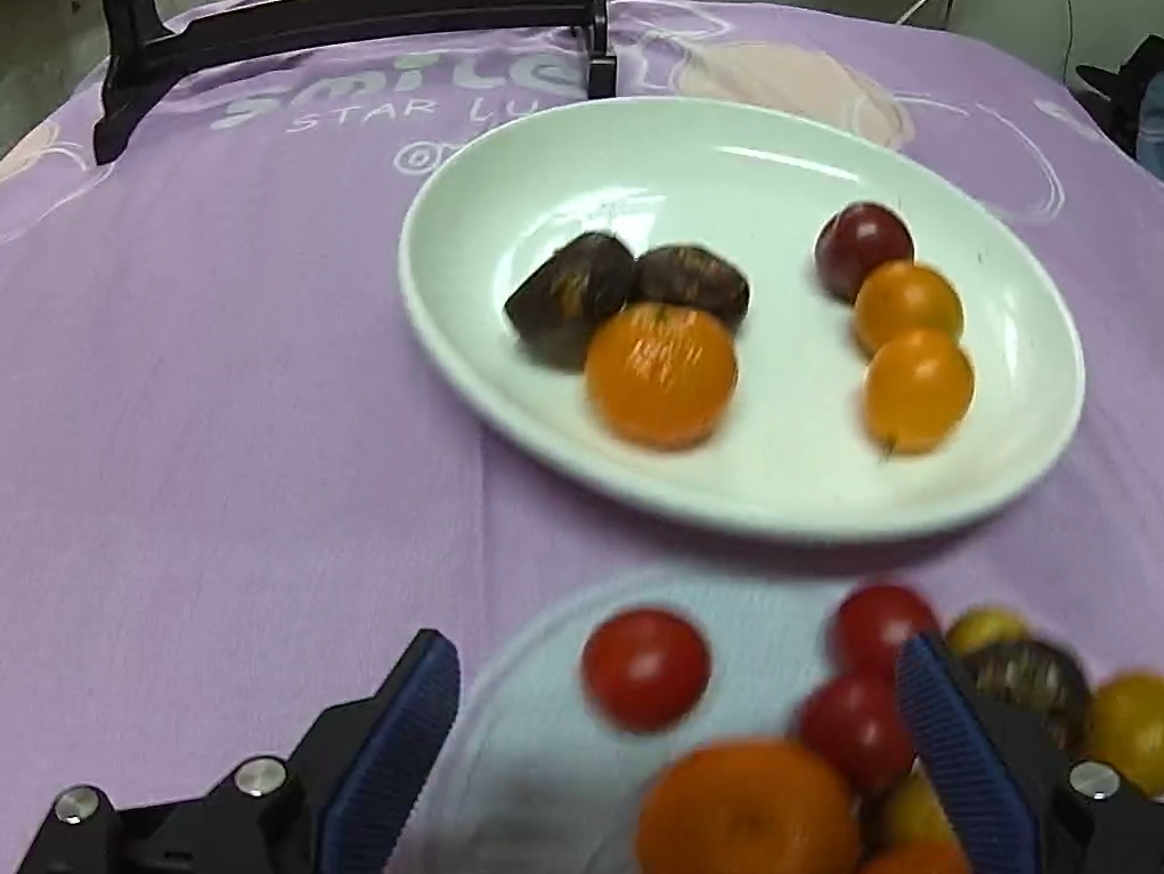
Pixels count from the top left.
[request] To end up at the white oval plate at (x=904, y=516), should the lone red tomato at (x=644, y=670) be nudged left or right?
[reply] right
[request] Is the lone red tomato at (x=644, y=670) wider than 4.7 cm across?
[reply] no
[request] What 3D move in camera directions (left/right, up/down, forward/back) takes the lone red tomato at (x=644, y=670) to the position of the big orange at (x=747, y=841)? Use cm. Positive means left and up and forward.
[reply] (-2.0, -2.5, -3.3)
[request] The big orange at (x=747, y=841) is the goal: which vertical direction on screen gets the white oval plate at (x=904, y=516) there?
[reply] down
